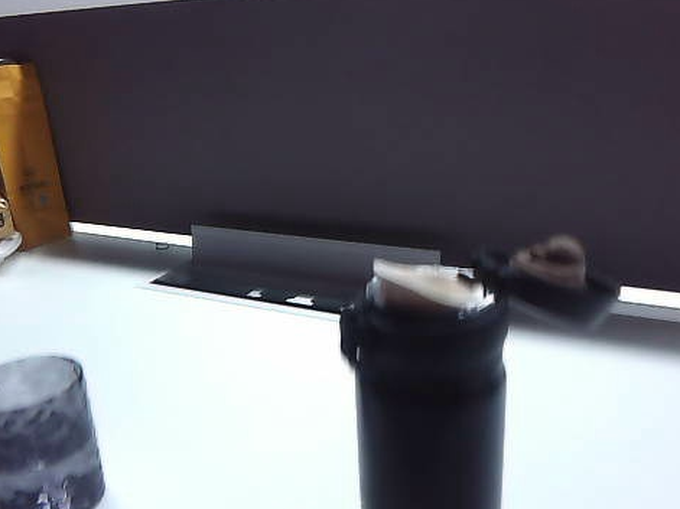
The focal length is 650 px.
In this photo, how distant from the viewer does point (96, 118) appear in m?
0.989

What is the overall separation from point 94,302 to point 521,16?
59.0 centimetres

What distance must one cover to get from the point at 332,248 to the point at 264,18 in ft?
0.946

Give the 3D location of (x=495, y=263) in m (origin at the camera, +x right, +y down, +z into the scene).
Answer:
(0.066, 0.004, 0.278)

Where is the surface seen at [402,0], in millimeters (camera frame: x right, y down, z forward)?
(66, -270, 719)

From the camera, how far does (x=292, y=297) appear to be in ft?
2.621

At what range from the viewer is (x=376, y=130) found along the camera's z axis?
0.784 m

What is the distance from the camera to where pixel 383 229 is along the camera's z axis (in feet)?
2.707

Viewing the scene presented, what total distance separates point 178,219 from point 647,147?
25.04 inches

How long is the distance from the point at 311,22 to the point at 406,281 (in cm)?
59.7

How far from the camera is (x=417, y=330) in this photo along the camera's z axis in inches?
9.49

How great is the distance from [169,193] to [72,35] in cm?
25.9

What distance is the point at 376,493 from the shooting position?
0.911 ft

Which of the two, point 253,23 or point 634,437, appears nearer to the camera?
point 634,437

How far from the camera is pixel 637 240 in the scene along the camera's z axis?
27.19 inches

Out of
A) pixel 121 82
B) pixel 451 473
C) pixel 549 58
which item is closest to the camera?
pixel 451 473

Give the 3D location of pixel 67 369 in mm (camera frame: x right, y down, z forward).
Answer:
(-195, 82, 462)

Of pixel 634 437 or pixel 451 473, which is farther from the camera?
pixel 634 437

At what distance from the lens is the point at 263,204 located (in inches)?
35.41

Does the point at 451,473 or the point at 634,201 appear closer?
the point at 451,473

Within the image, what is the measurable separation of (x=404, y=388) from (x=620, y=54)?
0.521 metres

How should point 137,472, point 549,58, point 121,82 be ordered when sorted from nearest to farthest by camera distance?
point 137,472 → point 549,58 → point 121,82

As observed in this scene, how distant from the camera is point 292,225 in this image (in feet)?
2.917
